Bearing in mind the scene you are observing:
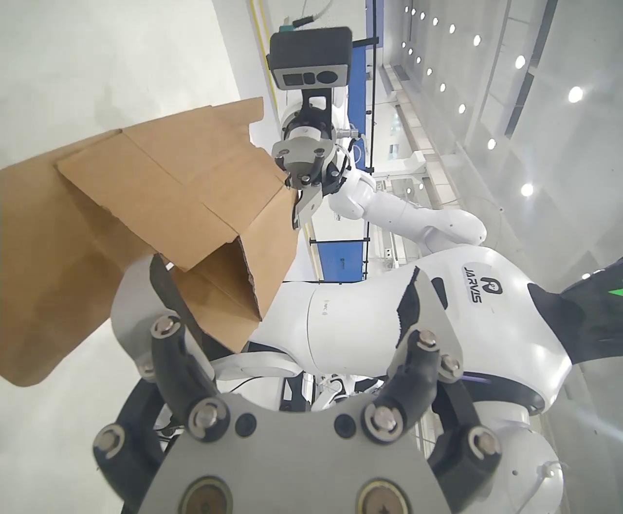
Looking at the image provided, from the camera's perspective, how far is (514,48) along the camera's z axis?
3393 mm

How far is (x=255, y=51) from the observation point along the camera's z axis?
213.6 cm

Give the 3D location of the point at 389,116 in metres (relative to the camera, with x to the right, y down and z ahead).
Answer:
(2.324, -3.686, 5.773)

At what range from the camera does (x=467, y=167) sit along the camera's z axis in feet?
16.072

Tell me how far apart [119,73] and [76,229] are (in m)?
0.318

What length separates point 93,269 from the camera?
10.9cm

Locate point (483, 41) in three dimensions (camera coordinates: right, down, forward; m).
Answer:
(3.493, -4.142, 3.895)

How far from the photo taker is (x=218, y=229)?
4.93 inches

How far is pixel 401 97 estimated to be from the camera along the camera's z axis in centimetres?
596.6

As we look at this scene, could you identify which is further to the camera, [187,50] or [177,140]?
[187,50]

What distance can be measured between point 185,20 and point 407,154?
6.691 metres

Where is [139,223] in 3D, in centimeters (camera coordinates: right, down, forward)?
(-7.0, -1.7, 10.1)

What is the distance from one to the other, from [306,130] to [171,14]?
0.362 meters

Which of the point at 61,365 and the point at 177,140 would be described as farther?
the point at 61,365

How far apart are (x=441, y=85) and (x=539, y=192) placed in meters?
3.592

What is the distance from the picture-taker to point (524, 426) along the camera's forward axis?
0.999 feet

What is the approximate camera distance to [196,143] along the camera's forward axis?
140 millimetres

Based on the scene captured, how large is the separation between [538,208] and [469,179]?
161.3 centimetres

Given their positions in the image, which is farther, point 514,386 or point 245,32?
point 245,32

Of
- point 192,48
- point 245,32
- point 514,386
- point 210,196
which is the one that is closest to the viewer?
point 210,196

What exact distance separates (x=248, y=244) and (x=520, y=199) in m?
5.588

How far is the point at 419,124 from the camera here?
5.960 m

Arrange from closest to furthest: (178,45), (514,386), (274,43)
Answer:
(274,43) → (514,386) → (178,45)
